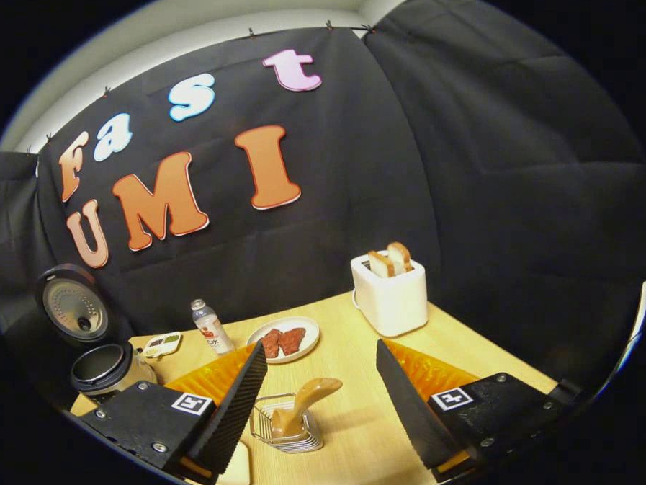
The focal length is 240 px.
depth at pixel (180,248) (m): 0.686
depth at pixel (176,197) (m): 0.645
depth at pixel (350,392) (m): 0.318
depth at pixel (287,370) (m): 0.430
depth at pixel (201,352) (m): 0.543
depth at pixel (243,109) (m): 0.628
